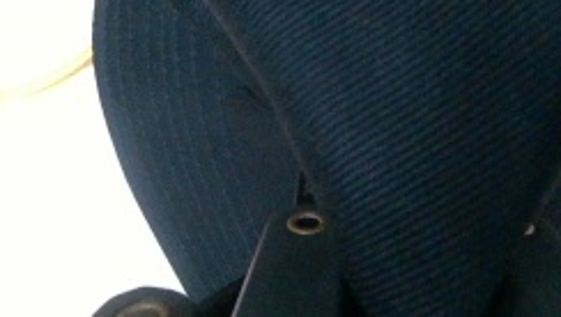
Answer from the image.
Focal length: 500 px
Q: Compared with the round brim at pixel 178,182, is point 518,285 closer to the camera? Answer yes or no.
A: Yes
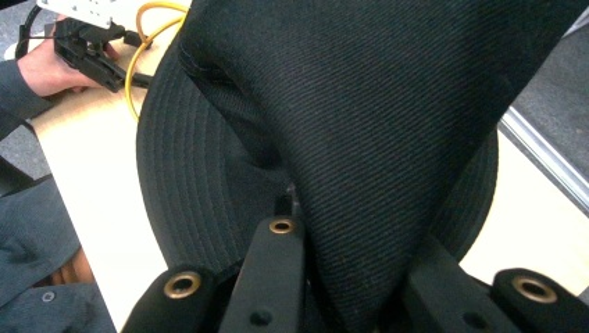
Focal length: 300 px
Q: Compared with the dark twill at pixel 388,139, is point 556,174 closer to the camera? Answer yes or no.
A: No
